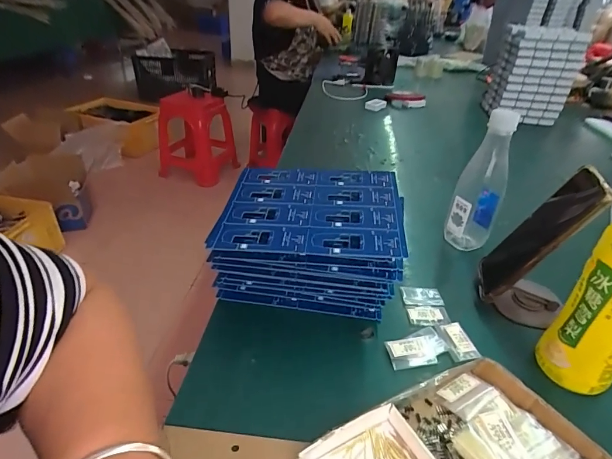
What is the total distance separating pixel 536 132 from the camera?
106.2 centimetres

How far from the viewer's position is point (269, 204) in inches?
17.19

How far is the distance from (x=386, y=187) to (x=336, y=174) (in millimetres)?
69

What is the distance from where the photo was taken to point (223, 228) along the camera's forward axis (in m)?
0.399

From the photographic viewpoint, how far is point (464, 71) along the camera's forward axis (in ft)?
5.215

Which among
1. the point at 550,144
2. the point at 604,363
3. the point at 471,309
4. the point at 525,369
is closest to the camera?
the point at 604,363

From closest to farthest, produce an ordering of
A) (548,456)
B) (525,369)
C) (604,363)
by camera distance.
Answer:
(548,456) < (604,363) < (525,369)

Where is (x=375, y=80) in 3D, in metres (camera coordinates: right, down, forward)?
(0.272, -0.584, 1.490)

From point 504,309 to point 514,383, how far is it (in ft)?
0.389

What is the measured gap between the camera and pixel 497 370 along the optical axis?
350 millimetres

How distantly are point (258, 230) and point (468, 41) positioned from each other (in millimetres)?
2142

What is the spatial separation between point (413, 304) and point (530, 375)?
142 mm

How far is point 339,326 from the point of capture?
1.382 ft

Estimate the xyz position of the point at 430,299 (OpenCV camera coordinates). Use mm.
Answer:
(150, 84, 456)

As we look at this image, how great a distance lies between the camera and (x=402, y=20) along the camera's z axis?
2.245 m

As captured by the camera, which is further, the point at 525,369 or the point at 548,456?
the point at 525,369

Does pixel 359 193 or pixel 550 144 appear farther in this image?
pixel 550 144

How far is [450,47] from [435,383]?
96.35 inches

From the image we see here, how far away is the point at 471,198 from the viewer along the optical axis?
52.6cm

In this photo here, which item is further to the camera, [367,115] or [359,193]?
[367,115]

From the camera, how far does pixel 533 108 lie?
3.333ft

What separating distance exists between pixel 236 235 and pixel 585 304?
0.326m

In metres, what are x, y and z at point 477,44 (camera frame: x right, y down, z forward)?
(0.913, -0.985, 2.027)
